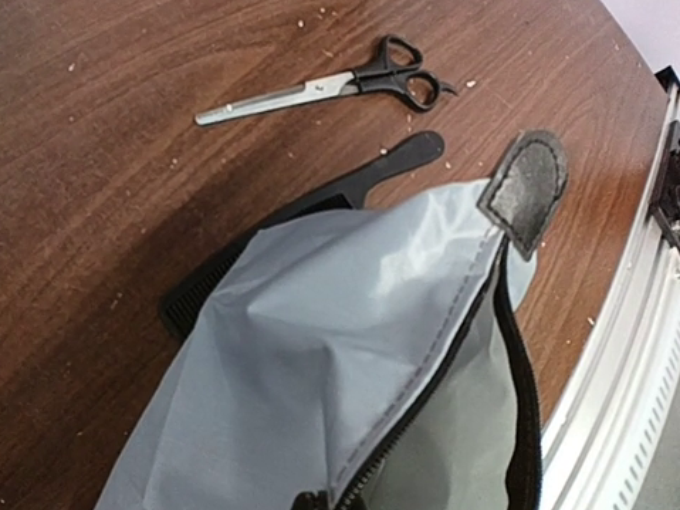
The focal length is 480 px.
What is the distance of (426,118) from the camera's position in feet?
0.910

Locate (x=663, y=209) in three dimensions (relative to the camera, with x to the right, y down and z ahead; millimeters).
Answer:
(314, -45, 390)

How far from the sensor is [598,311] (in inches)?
12.22

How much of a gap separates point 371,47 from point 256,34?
0.074 metres

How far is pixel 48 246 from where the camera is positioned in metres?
0.168

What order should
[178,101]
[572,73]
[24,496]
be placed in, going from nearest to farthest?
[24,496], [178,101], [572,73]

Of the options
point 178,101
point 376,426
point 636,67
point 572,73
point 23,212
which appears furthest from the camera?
point 636,67

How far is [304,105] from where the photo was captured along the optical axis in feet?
0.787

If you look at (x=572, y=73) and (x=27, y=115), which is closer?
(x=27, y=115)

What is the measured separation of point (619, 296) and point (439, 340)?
0.299m

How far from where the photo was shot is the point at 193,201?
201mm

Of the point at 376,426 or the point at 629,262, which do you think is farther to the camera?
the point at 629,262

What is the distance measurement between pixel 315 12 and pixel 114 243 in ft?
0.592

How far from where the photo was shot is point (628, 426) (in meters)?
0.297

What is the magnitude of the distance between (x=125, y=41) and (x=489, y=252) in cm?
19.7

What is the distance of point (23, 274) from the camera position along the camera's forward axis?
0.161 meters

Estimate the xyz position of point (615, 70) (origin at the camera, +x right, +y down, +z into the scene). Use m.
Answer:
(0.303, -0.203, 0.441)

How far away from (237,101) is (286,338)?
15.1cm

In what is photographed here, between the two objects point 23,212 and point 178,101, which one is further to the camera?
point 178,101

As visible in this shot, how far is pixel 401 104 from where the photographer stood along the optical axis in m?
0.270

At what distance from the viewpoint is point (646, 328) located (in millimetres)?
336

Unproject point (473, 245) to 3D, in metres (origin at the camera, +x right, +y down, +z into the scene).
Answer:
(0.034, -0.003, 0.119)

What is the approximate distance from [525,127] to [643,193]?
0.173 meters
